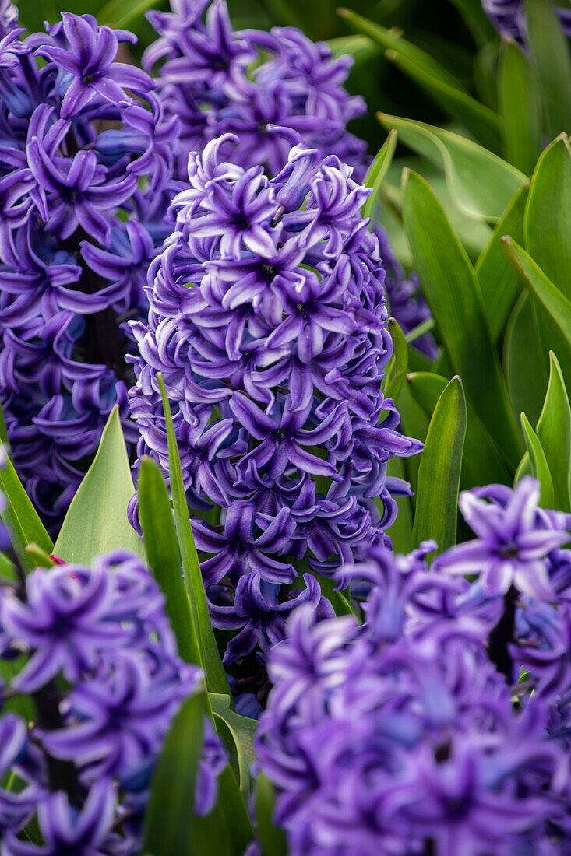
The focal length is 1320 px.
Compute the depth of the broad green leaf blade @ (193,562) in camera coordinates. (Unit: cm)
34.8 cm
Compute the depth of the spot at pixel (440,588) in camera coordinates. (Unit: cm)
28.1 cm
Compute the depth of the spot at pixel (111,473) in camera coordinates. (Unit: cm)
38.8 cm
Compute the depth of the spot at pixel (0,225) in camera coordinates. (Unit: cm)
41.4 cm
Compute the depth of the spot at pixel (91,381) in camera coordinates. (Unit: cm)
43.2 cm
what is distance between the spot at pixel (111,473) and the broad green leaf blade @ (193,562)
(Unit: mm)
53 mm
